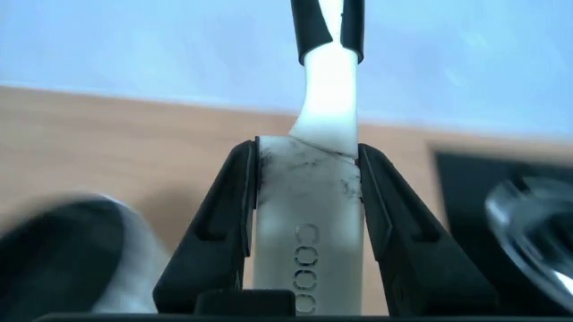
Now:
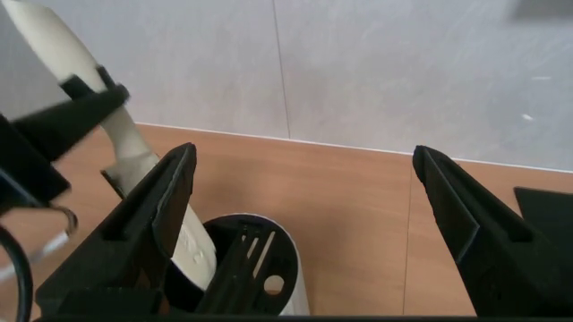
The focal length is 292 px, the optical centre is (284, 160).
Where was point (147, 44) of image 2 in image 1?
out of view
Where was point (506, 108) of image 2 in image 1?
[429, 74]
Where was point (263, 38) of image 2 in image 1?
out of view
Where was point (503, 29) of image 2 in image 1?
out of view
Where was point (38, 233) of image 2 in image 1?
out of view
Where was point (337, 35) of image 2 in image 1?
out of view
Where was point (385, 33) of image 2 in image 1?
out of view
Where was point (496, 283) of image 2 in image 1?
on the gripper
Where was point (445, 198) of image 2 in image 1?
on the gripper
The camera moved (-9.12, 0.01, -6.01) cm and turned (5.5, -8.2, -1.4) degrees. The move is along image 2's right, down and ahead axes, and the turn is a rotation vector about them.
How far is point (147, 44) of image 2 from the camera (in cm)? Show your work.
In image 1: out of view, so can't triangulate
Estimated depth ≈ 78.3 cm
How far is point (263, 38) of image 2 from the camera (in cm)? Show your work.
In image 1: out of view, so can't triangulate
Estimated depth ≈ 65.8 cm
